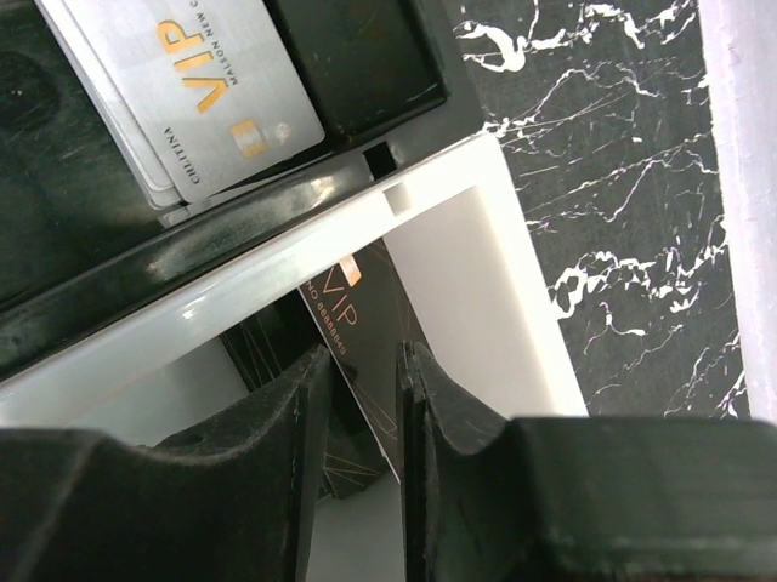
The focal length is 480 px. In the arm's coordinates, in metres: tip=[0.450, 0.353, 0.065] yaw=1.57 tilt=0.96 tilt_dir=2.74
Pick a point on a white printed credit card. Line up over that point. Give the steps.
White printed credit card: at (203, 75)
Going straight down, the gripper lands at: (340, 343)
Offset right in the image ≈ -0.044 m
Offset up in the image ≈ 0.083 m
Image right, in the arm's axes = (cos(yaw), sin(yaw)) = (cos(1.57), sin(1.57)) = (0.001, 1.000)
Image up, in the arm's axes = (-sin(yaw), cos(yaw)) = (-1.000, 0.001)
Move = offset right * image right + offset up * image up = -0.044 * (0.001, 1.000) + 0.083 * (-1.000, 0.001) = (-0.083, -0.044) m
Target = tip + move = (0.450, 0.353) + (-0.083, -0.044) = (0.367, 0.309) m
Distance to move = sqrt((-0.083)^2 + (-0.044)^2) = 0.094 m
Lined up already (within 0.02 m)? 0.094 >= 0.02, so no
